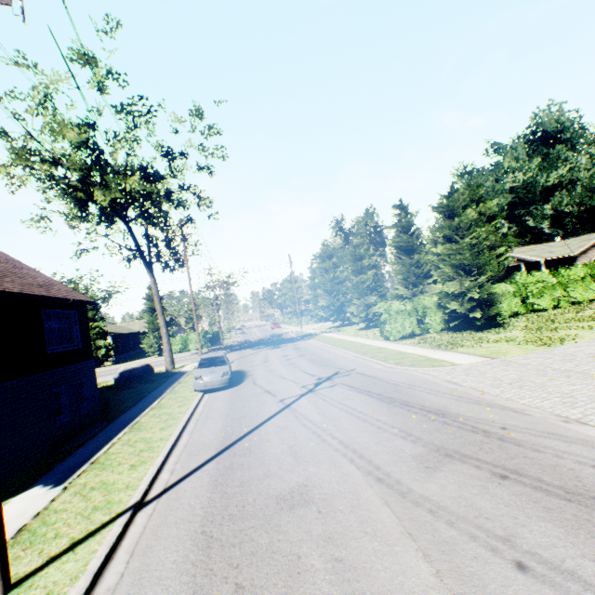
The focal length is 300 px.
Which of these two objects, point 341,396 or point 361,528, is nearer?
point 361,528

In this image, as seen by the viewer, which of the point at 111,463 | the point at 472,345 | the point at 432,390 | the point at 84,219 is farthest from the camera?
the point at 84,219

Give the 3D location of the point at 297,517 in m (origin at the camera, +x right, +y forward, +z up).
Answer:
(-0.01, 4.84, -3.57)

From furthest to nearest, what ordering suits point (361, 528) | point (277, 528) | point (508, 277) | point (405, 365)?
point (508, 277) > point (405, 365) > point (277, 528) > point (361, 528)

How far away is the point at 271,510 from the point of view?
5109 mm

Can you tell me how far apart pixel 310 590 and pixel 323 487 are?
78.8 inches

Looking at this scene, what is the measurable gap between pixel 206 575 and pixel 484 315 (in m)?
20.0

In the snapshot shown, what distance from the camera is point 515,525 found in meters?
3.95

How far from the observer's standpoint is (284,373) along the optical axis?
16609mm

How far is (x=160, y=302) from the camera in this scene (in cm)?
2636

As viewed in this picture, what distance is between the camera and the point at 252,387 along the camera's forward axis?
14562 mm

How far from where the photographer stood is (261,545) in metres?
4.38

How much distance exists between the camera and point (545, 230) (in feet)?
181

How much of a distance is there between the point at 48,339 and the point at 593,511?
22.6 meters

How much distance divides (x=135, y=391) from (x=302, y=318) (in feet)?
157

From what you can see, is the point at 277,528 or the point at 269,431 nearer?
the point at 277,528

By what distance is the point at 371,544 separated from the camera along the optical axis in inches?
160

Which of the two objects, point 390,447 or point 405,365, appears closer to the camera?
point 390,447

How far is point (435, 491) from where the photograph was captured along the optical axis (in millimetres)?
4887

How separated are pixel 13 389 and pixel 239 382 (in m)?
9.18

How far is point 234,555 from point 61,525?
375 centimetres

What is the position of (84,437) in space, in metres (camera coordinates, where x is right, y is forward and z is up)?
(-10.32, 14.39, -6.77)

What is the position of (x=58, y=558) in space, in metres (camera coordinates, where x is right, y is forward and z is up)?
(-3.77, 4.68, -4.11)
